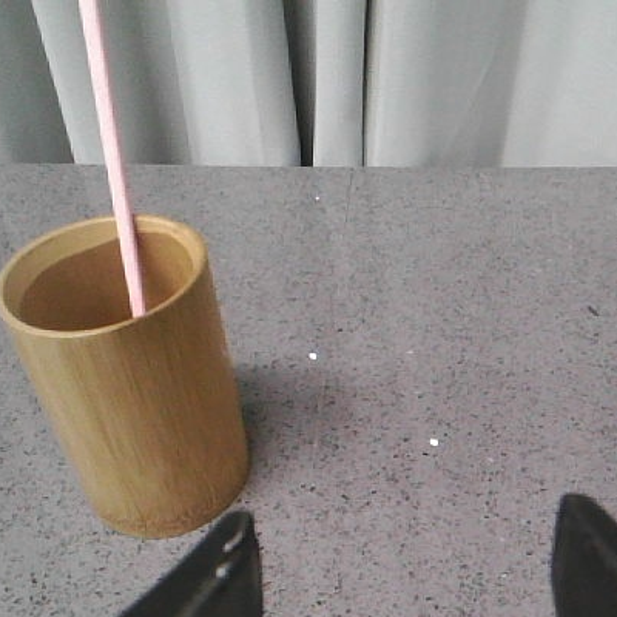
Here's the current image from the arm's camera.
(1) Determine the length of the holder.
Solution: 14.5cm.
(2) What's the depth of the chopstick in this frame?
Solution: 31.7cm.
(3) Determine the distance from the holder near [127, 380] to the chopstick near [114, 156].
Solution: 9.8cm.
